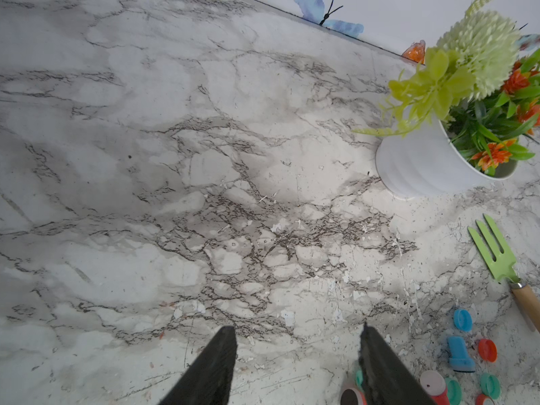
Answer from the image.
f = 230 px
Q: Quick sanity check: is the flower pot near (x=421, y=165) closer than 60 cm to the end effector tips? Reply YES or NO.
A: YES
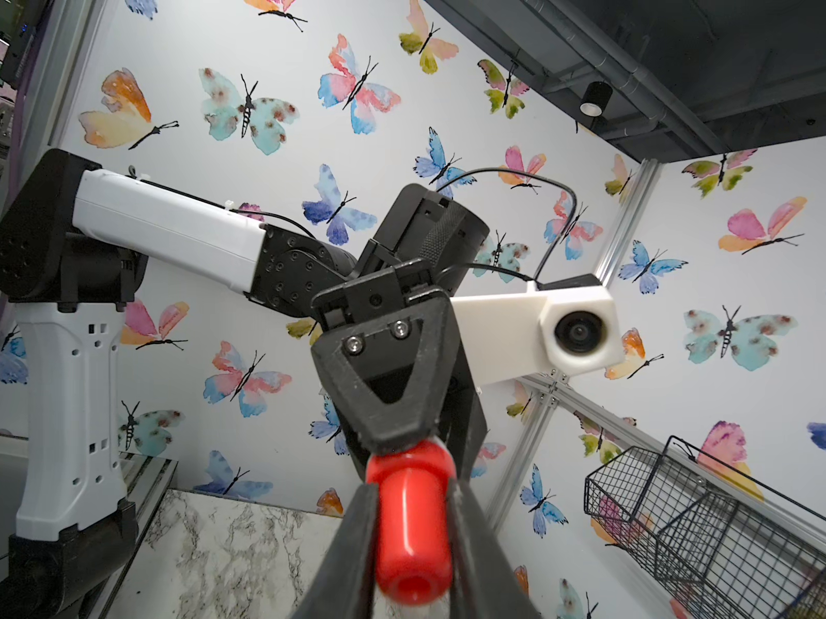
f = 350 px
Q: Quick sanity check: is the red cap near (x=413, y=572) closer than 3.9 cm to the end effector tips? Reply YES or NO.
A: YES
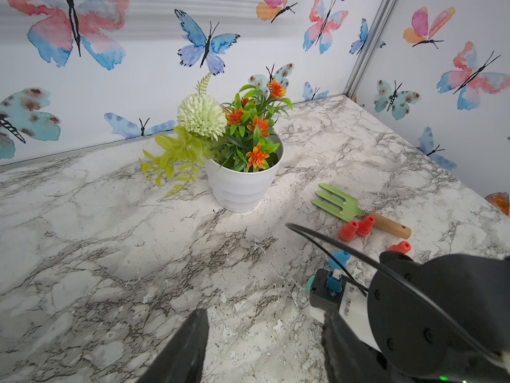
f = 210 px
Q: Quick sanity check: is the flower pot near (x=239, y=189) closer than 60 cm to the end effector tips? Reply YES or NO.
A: YES
